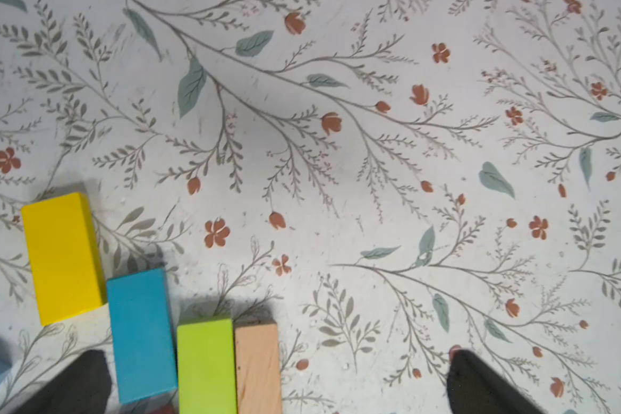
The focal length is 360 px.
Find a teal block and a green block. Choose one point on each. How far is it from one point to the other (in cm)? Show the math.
Teal block: at (142, 335), depth ≈ 19.2 cm
Green block: at (206, 384), depth ≈ 19.4 cm
Difference across the image ≈ 4.3 cm
Depth difference = 19.4 - 19.2 = 0.2 cm
Total distance = sqrt(difference across the image^2 + depth difference^2) = sqrt(4.3^2 + 0.2^2) = 4.3 cm
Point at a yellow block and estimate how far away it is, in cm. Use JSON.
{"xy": [61, 259], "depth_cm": 19.2}
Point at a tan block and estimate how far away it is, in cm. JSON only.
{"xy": [258, 401], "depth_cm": 19.7}
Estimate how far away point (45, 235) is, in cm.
19.2
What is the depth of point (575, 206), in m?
0.274
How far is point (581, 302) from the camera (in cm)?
25.9
